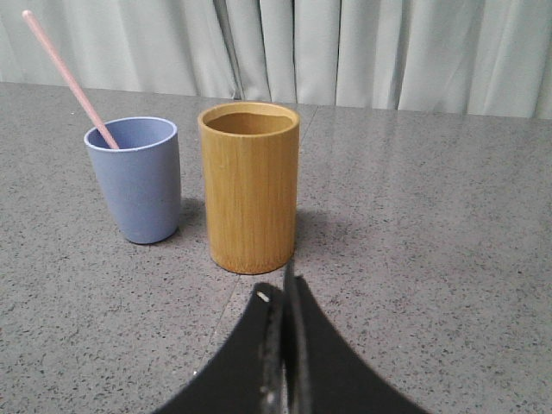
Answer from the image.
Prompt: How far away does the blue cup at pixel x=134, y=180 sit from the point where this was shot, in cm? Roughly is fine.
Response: 36

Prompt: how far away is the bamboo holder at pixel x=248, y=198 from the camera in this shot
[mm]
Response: 332

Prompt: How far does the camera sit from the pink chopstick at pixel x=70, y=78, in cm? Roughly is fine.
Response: 37

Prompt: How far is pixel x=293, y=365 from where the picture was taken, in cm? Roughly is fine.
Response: 8

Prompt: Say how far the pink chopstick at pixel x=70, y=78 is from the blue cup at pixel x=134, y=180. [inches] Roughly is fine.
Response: 4

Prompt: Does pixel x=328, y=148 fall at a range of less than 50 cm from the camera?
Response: no

